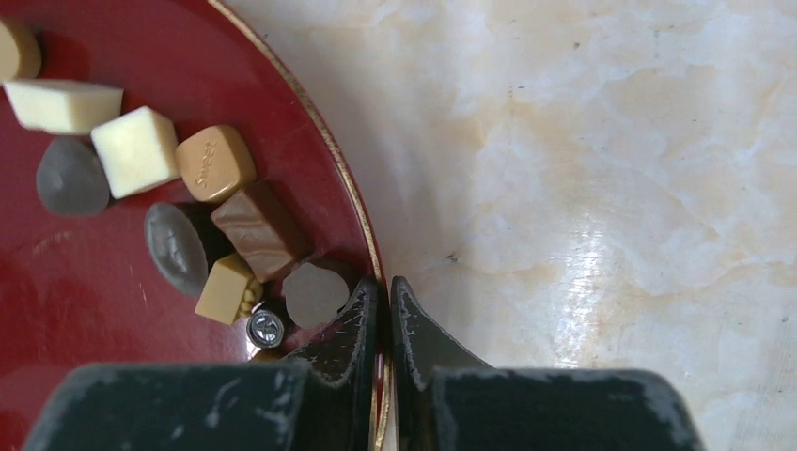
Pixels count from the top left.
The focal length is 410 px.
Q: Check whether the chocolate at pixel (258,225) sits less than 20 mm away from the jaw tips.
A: no
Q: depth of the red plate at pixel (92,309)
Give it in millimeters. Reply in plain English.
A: Its depth is about 179 mm.
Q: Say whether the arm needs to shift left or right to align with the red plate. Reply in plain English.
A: Pretty sure it's left.
